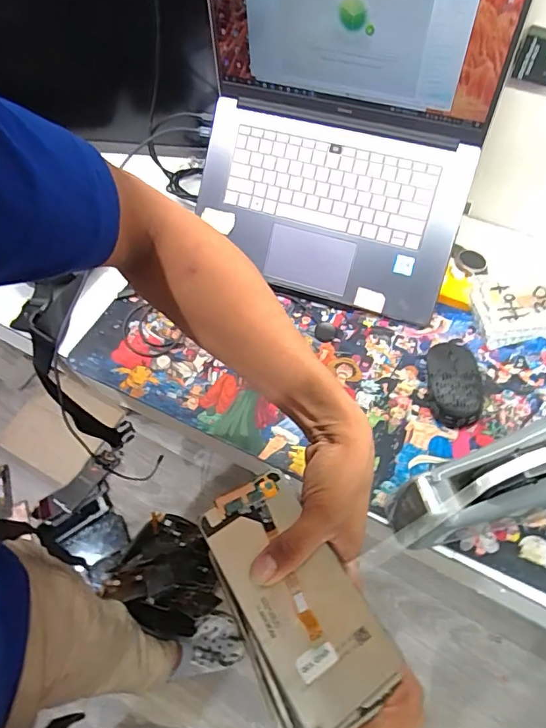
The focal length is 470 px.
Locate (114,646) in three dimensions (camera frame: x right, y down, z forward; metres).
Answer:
(-0.236, 0.423, 0.759)

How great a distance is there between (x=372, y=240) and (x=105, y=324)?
1.234 feet

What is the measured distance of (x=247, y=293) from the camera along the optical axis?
36.4 centimetres

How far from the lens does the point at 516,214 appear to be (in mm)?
669

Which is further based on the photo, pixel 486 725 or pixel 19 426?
pixel 19 426

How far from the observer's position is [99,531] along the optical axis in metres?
1.276

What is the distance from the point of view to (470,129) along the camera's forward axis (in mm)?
534

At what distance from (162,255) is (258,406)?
0.275 meters

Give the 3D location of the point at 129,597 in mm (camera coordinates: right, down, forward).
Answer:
(-270, 439, 946)

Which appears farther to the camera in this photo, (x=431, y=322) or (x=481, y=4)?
(x=431, y=322)

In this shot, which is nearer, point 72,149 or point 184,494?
point 72,149

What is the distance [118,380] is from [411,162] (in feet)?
1.512

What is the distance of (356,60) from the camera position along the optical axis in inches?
20.52

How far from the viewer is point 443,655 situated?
1108mm

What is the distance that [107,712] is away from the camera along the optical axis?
3.650 ft

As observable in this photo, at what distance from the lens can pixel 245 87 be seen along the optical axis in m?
0.597

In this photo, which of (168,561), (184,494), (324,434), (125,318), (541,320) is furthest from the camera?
(184,494)

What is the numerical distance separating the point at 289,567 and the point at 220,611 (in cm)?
94.0

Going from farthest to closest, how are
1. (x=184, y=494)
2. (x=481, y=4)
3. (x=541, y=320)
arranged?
(x=184, y=494) → (x=541, y=320) → (x=481, y=4)

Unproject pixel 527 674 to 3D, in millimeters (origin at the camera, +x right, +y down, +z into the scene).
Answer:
(567, 684, 1059)

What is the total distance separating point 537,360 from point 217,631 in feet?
3.067

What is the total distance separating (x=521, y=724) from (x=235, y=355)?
1.153m

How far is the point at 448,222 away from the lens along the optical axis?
566 mm
